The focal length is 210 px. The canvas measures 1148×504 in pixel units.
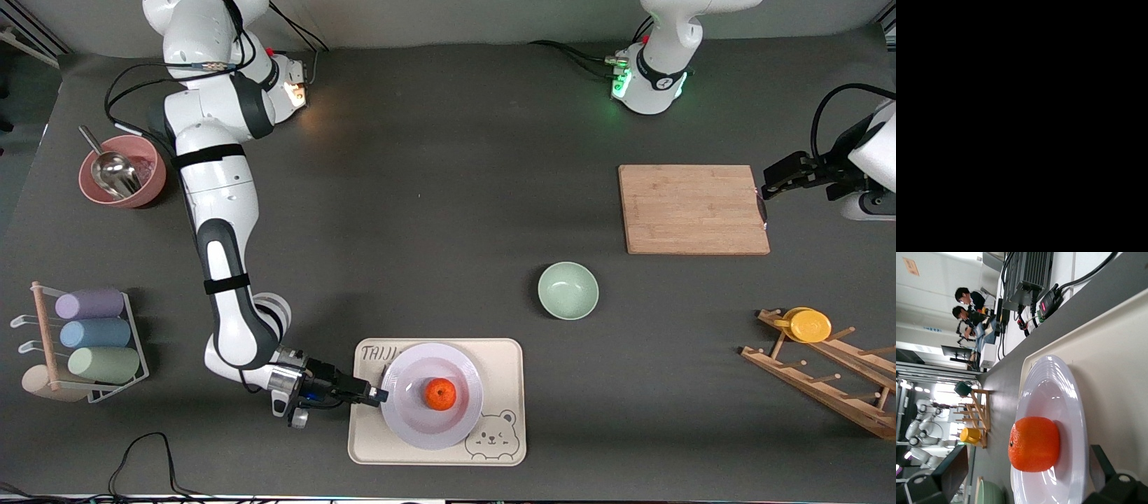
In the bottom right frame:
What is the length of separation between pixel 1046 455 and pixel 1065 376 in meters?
0.10

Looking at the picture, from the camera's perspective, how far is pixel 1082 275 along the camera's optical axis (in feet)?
0.97

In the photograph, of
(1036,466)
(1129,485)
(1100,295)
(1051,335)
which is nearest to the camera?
(1129,485)

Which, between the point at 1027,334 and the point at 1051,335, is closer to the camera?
the point at 1051,335

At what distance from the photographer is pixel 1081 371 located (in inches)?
9.28

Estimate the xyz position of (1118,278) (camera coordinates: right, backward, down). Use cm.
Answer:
(9.6, -19.9, -10.0)

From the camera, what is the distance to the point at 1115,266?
0.21 metres

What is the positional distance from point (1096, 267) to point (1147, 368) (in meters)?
0.16

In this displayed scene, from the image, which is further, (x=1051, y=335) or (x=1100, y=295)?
(x=1051, y=335)

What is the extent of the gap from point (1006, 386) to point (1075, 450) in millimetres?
510

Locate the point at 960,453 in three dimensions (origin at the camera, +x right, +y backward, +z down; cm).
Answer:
(-4.1, -14.3, 5.1)

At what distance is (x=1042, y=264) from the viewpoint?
1.387ft

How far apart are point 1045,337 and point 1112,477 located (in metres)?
0.31

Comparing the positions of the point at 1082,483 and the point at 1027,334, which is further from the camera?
the point at 1027,334

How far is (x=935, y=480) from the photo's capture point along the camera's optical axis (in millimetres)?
118

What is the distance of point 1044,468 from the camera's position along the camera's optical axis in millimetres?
252

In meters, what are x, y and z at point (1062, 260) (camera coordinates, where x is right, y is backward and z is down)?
(0.075, -0.380, -0.219)

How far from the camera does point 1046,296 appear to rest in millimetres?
379

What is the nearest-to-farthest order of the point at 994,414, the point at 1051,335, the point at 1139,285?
the point at 1139,285 < the point at 1051,335 < the point at 994,414

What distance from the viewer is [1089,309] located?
0.25 meters

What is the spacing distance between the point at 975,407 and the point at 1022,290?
717 mm

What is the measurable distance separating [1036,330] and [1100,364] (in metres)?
0.26

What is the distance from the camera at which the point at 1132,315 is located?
16.7cm
